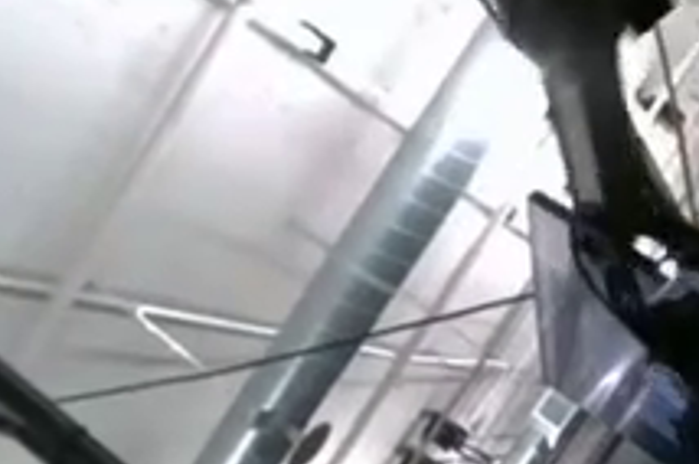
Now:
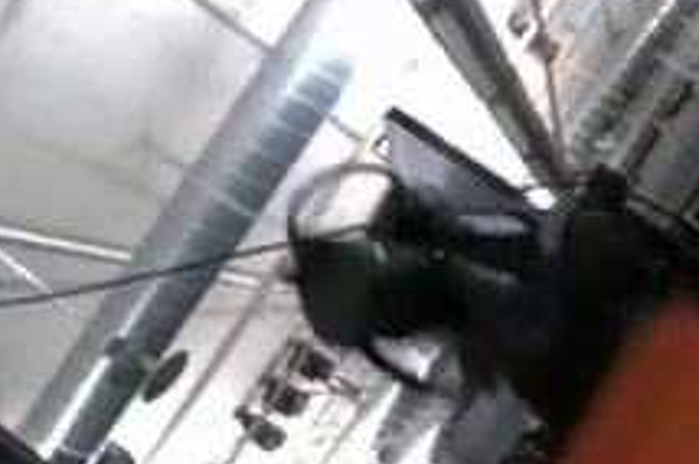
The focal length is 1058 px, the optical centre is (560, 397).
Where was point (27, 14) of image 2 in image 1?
[188, 111]
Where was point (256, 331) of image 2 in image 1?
[393, 402]
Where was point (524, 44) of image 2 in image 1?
[652, 115]
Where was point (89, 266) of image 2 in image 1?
[240, 341]
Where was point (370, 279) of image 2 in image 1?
moved
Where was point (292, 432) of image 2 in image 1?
out of view
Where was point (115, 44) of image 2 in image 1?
[266, 133]
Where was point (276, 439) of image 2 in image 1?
out of view
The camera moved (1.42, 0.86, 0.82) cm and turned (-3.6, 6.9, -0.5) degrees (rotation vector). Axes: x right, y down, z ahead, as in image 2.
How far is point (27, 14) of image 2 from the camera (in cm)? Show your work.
Same point in image 1: (188, 111)
Lens distortion: small
Without the rotation = (188, 111) rotated by (3.6, -6.9, 0.5) degrees = (31, 17)
Disparity in x = 31 - 27 = 4 px, too small to triangulate
Depth by eye ~ 306.9 cm
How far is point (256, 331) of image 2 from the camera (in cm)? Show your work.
Same point in image 1: (393, 402)
Lens distortion: small
Without the rotation = (393, 402) rotated by (3.6, -6.9, 0.5) degrees = (259, 333)
Disparity in x = 259 - 256 = 3 px, too small to triangulate
Depth by eye ~ 493.1 cm
